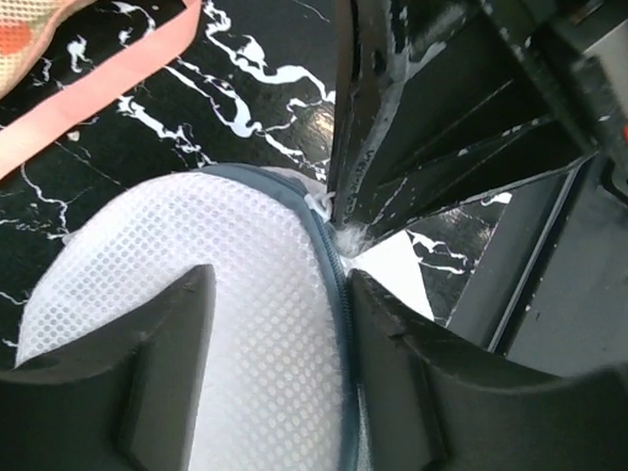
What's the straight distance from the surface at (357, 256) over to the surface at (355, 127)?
They're about 0.055 meters apart.
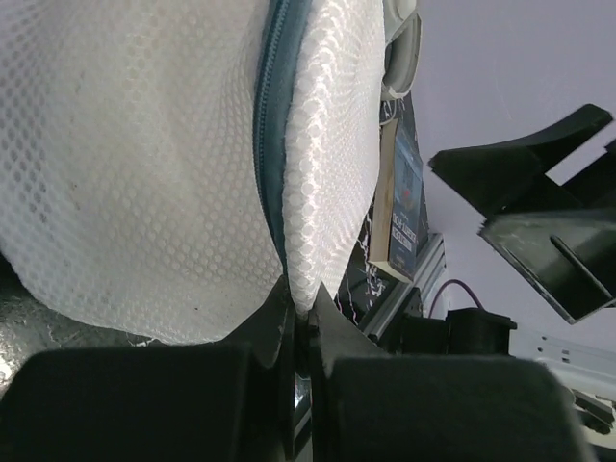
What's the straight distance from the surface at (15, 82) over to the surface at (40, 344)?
They're about 0.120 meters apart.
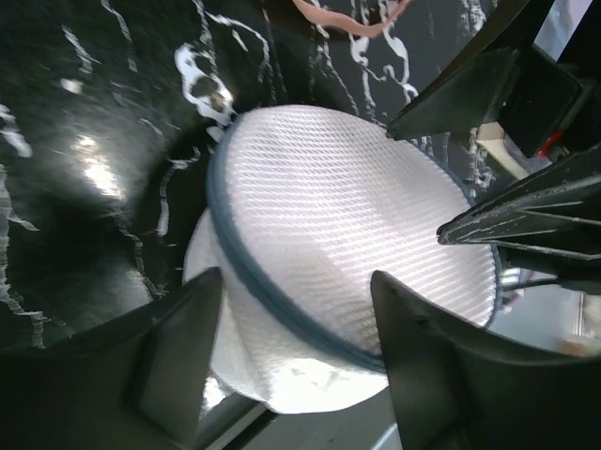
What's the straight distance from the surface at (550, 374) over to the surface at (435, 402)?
They're about 0.041 meters apart.
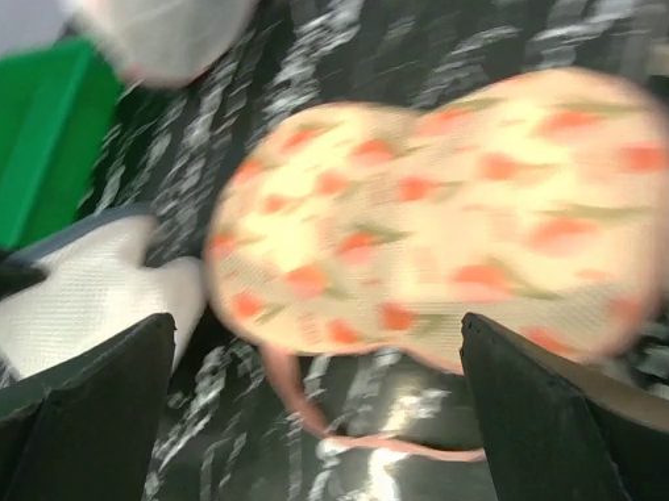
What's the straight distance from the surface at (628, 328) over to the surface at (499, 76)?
They're about 0.204 meters apart.
